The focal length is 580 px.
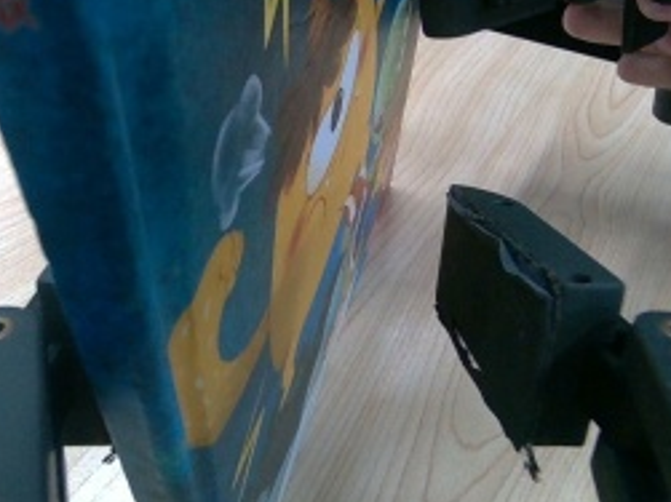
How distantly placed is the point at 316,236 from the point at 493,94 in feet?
0.942

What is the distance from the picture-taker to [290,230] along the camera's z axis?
0.096 metres

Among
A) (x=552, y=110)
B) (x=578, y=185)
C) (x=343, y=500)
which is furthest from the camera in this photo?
(x=552, y=110)

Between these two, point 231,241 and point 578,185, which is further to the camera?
point 578,185

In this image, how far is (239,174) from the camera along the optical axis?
6.7 centimetres

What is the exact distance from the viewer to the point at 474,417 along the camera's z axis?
21.2cm

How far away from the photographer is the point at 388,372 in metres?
0.222

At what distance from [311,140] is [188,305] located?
1.74 inches

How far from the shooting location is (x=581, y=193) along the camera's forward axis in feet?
1.020

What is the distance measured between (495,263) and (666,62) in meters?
0.191

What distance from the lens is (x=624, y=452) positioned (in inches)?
3.13

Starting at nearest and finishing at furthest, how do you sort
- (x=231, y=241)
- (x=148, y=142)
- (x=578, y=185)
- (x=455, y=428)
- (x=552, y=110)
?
(x=148, y=142), (x=231, y=241), (x=455, y=428), (x=578, y=185), (x=552, y=110)

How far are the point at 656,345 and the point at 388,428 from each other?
5.53 inches

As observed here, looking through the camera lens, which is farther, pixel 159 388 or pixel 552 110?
pixel 552 110

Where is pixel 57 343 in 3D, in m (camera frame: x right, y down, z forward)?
(-0.036, 0.012, 0.072)

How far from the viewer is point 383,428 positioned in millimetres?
205

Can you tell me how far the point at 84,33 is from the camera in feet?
0.124

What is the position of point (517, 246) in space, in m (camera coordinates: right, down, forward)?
(0.026, -0.001, 0.089)

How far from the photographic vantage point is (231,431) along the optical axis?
0.086 metres

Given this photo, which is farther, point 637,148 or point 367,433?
point 637,148

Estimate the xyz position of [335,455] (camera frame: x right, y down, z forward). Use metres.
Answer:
(-0.001, 0.068, 0.196)

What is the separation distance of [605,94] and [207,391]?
1.267ft

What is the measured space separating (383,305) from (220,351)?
0.174 meters
